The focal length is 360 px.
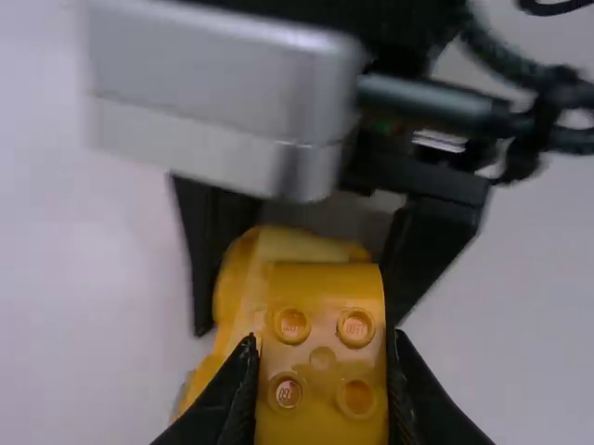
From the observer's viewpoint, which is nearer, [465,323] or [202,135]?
[202,135]

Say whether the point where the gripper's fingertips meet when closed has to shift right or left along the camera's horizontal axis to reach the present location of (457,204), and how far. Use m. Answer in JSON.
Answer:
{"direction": "right", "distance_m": 0.045}

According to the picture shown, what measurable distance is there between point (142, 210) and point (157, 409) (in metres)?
0.09

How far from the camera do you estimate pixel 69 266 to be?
167 mm

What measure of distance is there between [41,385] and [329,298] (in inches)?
5.27

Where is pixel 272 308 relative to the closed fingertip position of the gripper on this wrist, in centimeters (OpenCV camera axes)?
(-0.9, -1.3, 0.0)

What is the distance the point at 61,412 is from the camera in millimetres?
143

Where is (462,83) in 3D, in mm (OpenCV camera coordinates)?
(90, -82, 206)

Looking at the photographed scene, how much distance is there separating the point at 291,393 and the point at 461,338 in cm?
11.3

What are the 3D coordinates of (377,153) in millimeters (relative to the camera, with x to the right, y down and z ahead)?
(22, -22, 108)

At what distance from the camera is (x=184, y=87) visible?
0.07 metres

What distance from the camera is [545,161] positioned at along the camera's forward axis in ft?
0.61

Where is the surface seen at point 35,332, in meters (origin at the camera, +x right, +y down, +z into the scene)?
(-0.117, 0.046, 0.155)

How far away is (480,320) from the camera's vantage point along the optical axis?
15.6 cm

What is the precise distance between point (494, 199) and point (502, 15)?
0.14 metres

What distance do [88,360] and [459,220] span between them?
15.5 centimetres

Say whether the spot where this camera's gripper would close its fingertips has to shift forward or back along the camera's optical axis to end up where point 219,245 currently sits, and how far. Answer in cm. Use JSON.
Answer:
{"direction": "forward", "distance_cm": 3.8}

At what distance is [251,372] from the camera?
0.08 metres

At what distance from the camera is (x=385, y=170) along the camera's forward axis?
0.11 meters

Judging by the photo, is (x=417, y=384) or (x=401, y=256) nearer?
(x=417, y=384)

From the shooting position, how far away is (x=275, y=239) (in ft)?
0.42

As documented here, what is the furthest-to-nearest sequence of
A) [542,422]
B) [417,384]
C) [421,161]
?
1. [542,422]
2. [421,161]
3. [417,384]

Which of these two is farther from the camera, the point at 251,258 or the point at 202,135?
the point at 251,258

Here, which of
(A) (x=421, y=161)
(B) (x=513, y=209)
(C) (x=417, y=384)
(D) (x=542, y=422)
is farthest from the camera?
(B) (x=513, y=209)

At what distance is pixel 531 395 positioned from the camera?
0.14 m

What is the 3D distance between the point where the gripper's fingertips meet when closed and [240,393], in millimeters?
27

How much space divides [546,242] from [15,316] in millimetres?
244
